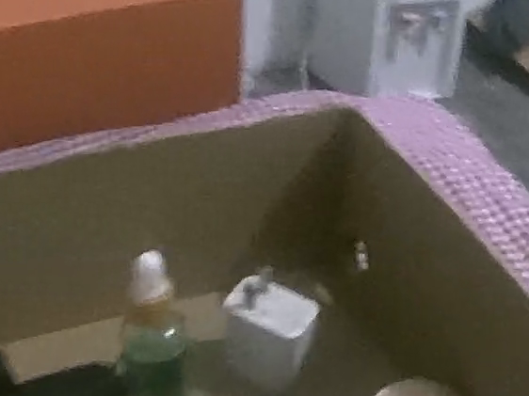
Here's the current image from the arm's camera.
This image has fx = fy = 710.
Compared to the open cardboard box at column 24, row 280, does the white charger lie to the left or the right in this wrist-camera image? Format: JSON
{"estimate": "right"}
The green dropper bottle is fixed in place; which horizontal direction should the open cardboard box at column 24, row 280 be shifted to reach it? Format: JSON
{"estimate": "right"}
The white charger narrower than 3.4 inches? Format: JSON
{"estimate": true}
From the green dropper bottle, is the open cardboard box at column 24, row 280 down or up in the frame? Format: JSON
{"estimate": "up"}
